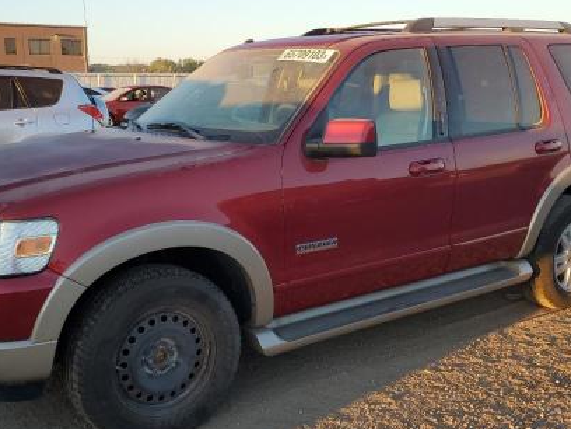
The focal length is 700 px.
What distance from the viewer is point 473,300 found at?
17.4ft

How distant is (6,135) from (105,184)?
6321 mm

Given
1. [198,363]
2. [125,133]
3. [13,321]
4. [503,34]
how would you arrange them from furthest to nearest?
[503,34] → [125,133] → [198,363] → [13,321]

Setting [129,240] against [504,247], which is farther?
[504,247]

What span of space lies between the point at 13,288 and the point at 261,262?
1.15m

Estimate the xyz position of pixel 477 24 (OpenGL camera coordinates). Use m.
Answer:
(1.26, 1.24, -4.71)

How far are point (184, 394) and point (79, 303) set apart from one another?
0.70 m

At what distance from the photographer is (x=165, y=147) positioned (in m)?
3.50

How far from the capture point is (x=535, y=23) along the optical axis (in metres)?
5.20

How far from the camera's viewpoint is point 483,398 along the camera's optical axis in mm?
3719

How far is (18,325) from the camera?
282 centimetres

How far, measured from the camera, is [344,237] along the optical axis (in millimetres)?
3700

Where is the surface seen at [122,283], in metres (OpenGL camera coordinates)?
(-0.71, -0.30, -3.04)

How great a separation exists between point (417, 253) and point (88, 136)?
78.4 inches

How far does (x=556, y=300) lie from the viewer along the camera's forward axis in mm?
4971

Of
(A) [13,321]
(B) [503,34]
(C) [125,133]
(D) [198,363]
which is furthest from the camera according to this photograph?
(B) [503,34]

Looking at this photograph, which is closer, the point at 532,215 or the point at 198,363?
the point at 198,363

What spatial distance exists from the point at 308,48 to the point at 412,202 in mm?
1056

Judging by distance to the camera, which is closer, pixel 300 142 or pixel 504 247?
pixel 300 142

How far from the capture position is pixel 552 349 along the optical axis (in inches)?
173

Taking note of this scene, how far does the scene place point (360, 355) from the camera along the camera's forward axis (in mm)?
4281

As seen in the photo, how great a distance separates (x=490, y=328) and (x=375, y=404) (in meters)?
1.44

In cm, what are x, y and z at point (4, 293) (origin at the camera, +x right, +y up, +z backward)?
(-113, -32, -277)
